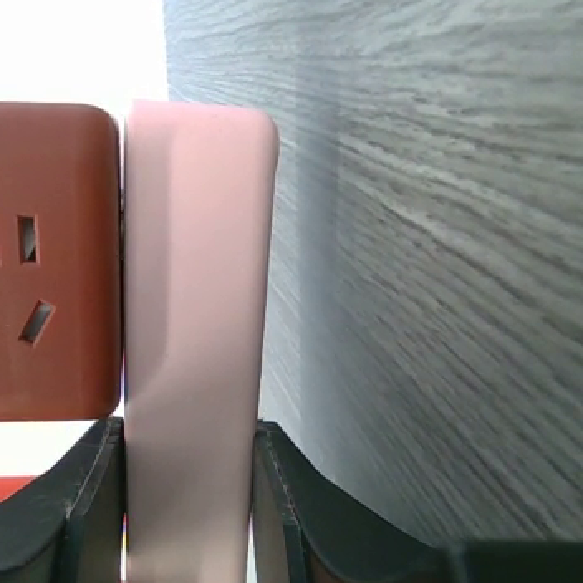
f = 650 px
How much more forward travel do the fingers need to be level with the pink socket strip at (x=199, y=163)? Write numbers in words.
one centimetre
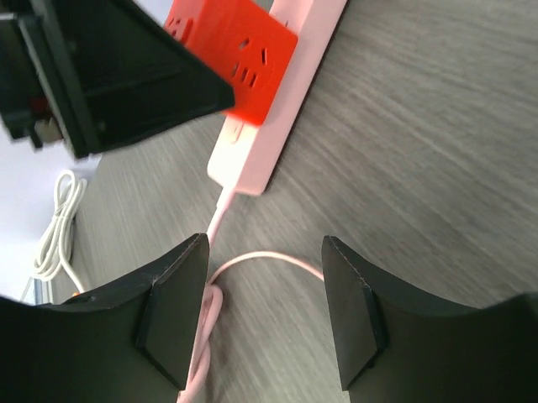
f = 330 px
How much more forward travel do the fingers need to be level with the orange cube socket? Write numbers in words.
nine centimetres
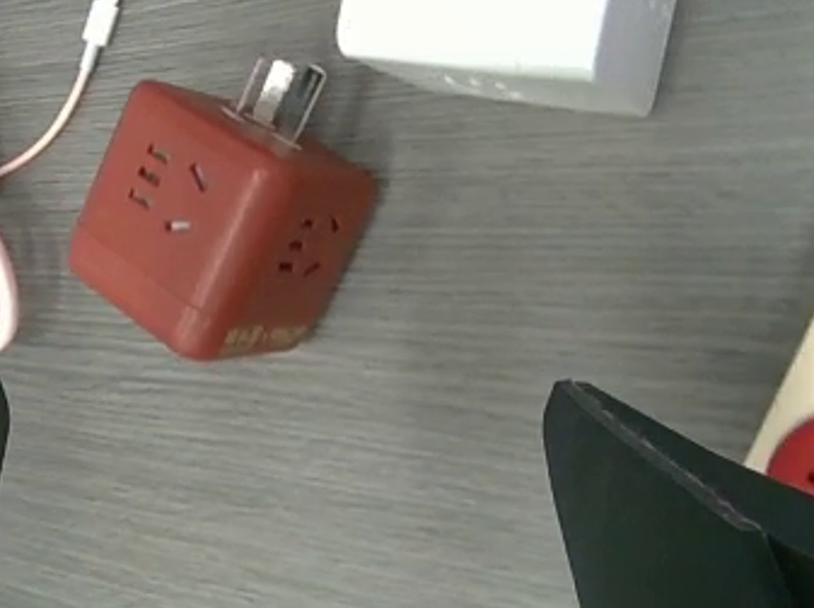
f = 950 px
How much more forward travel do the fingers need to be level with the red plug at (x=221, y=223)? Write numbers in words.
eight centimetres
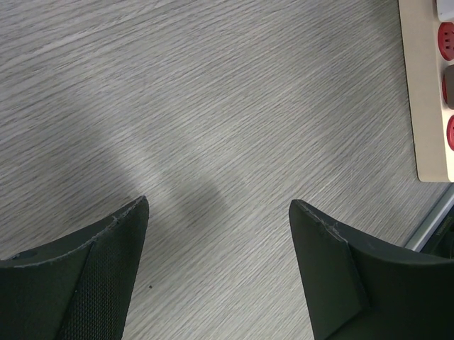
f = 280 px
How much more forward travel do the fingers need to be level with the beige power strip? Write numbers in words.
seventeen centimetres
